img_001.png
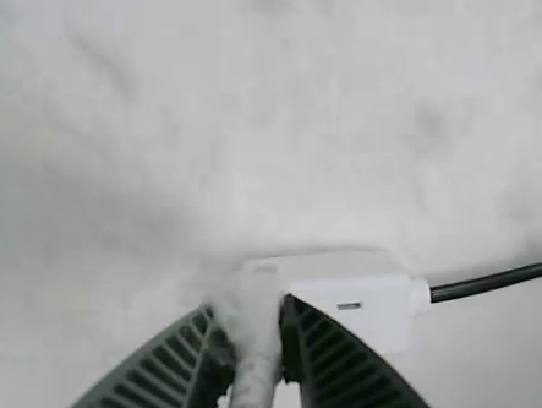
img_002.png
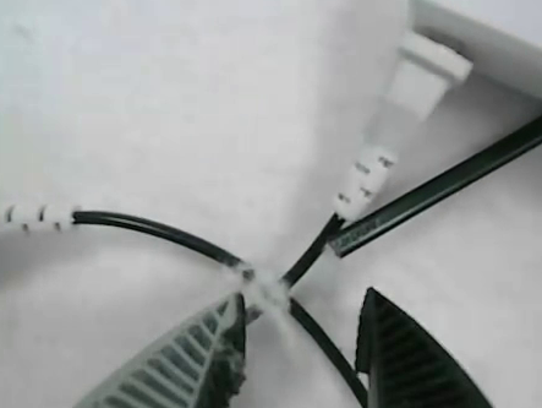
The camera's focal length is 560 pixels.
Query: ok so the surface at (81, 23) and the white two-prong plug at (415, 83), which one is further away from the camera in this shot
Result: surface at (81, 23)
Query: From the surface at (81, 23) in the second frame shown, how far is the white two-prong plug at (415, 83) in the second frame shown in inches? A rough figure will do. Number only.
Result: 4
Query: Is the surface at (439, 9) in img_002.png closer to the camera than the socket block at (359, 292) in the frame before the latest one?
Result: Yes
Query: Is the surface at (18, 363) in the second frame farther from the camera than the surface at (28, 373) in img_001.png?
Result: No
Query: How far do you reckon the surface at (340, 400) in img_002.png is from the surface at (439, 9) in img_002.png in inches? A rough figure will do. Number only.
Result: 4
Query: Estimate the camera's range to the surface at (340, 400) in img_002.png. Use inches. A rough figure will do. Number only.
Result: 6
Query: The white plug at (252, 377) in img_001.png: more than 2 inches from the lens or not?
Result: Yes
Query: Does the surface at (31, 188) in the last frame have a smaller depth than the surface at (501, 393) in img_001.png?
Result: Yes
